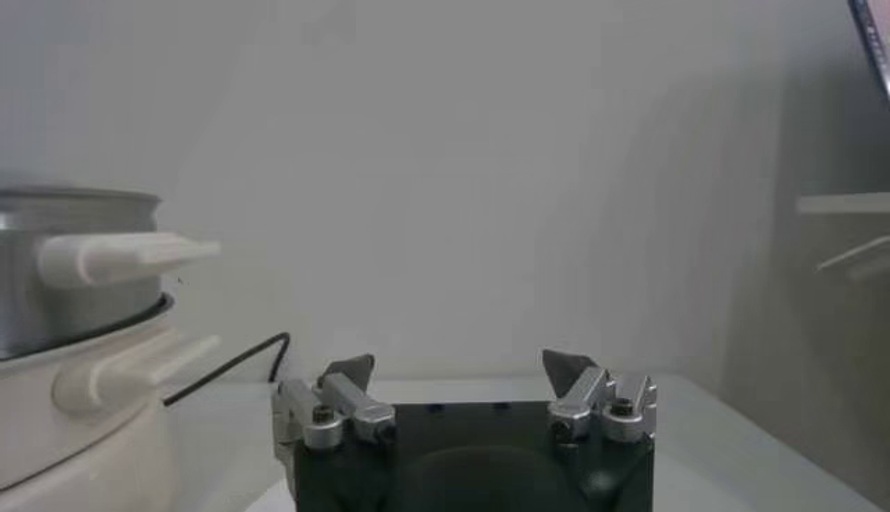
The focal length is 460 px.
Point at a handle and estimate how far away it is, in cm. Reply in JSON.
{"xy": [81, 260], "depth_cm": 20.2}
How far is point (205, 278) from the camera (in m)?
0.552
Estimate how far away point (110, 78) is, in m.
0.511
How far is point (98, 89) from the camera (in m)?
0.513
